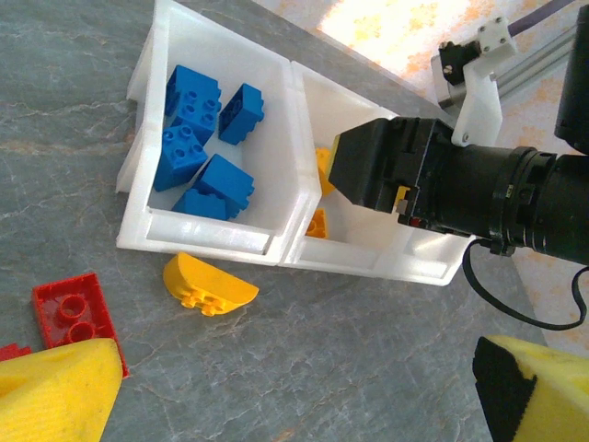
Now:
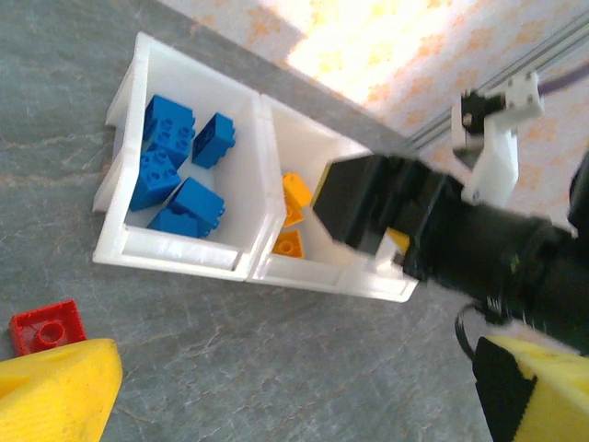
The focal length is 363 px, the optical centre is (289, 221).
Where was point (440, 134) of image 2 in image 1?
hidden
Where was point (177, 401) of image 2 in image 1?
[202, 381]
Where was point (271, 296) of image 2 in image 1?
[302, 276]
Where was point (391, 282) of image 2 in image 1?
[431, 265]
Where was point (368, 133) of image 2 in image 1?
[407, 106]
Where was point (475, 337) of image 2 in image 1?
[519, 325]
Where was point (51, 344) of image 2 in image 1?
[72, 319]
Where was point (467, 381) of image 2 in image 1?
hidden
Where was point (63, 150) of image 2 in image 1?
[86, 118]
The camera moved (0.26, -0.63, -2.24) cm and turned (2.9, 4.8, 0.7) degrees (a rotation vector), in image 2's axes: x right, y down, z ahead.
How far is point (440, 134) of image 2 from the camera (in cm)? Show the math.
In image 1: hidden, so can't triangulate
Depth by eye ≈ 83.0 cm
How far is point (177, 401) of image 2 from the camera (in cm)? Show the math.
In image 1: (202, 381)
Lens distortion: small
Without the rotation = (202, 381) rotated by (-2.9, -4.8, -0.7) degrees = (169, 409)
Disparity in x = 169 − 177 = -8 px, too small to triangulate
Depth by eye ≈ 25.7 cm
